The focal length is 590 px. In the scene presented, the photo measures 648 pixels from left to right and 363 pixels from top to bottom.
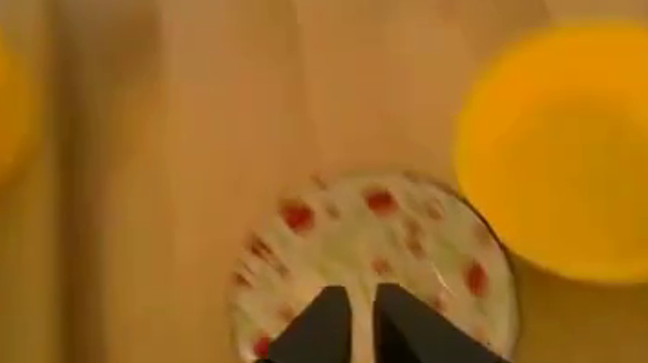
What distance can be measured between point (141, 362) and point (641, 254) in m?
0.256

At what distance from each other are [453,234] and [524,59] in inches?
3.62

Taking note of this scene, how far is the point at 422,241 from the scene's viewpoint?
27.7 cm

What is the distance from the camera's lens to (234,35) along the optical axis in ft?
1.269

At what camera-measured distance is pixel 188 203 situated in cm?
35.0

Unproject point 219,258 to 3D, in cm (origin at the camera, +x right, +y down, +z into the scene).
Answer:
(-6.0, 4.4, 33.2)

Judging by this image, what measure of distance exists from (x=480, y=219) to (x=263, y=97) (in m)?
0.160

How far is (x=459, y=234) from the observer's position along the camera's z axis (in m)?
0.273

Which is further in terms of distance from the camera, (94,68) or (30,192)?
(94,68)

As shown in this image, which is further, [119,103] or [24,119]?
[119,103]

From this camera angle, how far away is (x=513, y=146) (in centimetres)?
29.2

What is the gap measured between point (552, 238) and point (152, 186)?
228mm

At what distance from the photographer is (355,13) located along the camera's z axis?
373 mm

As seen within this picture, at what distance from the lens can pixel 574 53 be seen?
288 mm

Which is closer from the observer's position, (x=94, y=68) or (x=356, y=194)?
(x=356, y=194)

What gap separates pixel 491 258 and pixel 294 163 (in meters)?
0.130

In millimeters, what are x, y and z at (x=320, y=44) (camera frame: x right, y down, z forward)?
(-3, -84, 370)

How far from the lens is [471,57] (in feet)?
1.134

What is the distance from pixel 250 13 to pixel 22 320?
231mm

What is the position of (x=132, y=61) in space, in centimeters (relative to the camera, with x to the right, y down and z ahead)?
(-12.9, -8.1, 39.6)

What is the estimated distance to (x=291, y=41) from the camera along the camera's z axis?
14.78 inches
